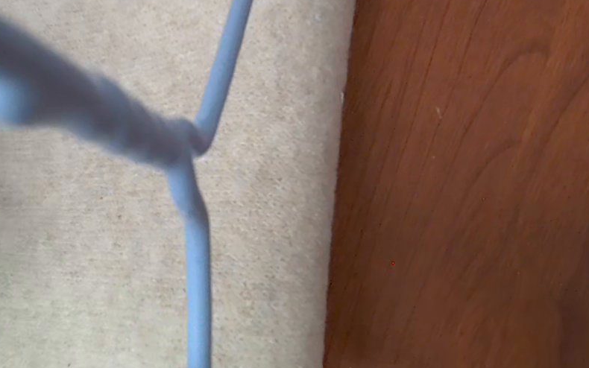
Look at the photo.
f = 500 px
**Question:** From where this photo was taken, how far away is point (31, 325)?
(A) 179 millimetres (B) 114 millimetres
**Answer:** (A)

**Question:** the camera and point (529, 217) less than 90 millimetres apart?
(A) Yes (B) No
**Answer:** (B)

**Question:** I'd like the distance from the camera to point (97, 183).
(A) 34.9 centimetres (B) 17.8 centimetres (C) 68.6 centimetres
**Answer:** (B)

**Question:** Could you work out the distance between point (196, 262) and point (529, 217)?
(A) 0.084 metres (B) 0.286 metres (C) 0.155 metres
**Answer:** (C)

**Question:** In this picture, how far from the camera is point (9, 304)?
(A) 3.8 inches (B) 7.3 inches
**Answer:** (B)

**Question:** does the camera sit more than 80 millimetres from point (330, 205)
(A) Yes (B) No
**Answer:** (A)

